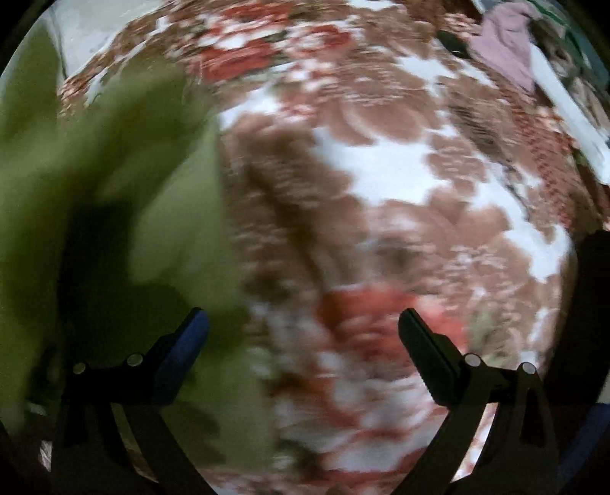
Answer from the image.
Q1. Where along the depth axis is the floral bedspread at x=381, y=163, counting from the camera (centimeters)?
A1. 20.1 centimeters from the camera.

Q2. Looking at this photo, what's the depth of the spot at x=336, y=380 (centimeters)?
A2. Close to 15.1 centimeters.

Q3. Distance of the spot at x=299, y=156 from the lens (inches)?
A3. I'd say 7.9 inches.

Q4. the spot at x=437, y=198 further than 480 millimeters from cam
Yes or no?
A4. No

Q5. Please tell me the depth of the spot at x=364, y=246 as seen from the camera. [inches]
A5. I'd say 7.1 inches.

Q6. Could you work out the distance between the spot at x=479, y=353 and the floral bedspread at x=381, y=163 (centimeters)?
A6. Somewhere around 20.1 centimeters.

